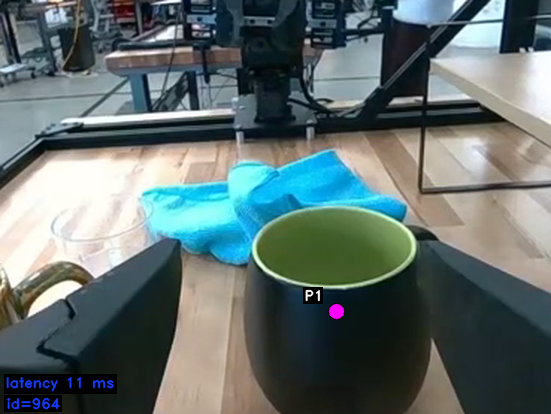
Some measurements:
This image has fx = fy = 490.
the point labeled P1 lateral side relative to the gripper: Right.
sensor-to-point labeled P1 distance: 21.8 centimeters.
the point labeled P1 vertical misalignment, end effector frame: Down 7.4 centimeters.
